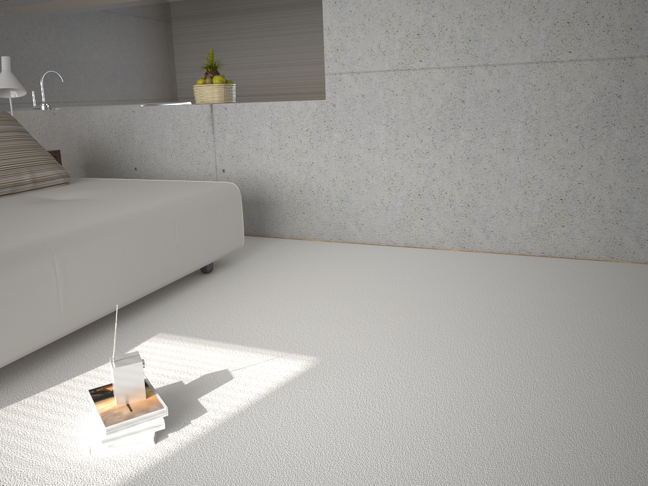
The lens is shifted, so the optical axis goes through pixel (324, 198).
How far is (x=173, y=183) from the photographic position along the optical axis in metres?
3.62

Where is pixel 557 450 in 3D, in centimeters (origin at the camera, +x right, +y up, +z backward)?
(68, -73, -162)

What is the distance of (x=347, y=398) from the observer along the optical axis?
1938 millimetres

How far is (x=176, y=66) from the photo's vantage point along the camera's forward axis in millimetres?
9143

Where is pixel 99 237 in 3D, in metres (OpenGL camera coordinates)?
(-0.99, -0.17, -2.47)

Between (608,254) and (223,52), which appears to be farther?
(223,52)

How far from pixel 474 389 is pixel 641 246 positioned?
1914mm

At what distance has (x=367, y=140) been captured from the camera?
12.5 ft

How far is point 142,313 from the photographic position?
280cm

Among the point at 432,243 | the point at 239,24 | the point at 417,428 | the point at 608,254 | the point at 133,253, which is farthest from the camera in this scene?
the point at 239,24

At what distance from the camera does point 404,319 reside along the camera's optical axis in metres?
2.60

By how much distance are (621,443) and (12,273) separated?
6.96ft

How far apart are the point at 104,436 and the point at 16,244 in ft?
2.96

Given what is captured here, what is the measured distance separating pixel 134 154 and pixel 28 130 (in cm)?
119

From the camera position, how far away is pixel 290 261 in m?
3.61

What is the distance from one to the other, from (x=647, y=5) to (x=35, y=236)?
3274mm

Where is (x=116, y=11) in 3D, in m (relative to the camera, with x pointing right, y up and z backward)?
(-2.93, 2.64, -7.92)

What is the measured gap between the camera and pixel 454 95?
3.54 m

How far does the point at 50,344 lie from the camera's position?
2.47 m

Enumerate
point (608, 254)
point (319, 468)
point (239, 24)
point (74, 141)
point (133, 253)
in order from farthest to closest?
point (239, 24), point (74, 141), point (608, 254), point (133, 253), point (319, 468)

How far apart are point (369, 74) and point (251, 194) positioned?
4.20 feet

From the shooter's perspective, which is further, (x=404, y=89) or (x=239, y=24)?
(x=239, y=24)

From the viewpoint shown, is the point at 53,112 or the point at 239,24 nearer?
the point at 53,112
